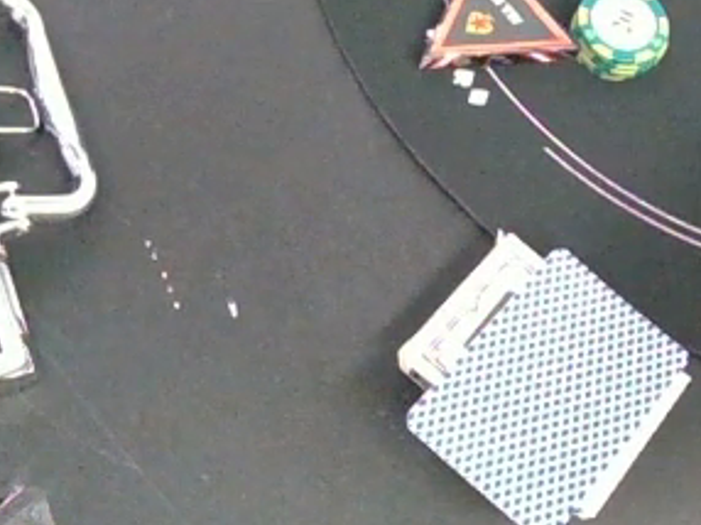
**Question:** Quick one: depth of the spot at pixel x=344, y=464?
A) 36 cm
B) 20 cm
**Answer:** A) 36 cm

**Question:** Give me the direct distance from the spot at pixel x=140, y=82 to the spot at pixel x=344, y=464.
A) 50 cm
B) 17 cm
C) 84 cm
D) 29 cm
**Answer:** B) 17 cm

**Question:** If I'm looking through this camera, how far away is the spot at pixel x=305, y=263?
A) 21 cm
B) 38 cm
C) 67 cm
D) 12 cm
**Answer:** B) 38 cm

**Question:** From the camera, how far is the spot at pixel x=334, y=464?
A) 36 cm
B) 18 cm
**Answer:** A) 36 cm

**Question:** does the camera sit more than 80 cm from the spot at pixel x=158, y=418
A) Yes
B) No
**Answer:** B) No

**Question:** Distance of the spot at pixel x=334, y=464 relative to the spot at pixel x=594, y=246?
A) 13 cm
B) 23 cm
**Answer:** A) 13 cm

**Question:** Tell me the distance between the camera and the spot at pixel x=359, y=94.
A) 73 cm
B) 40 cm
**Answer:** B) 40 cm

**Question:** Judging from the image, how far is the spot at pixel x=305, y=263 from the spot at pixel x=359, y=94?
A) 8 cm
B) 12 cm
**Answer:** A) 8 cm

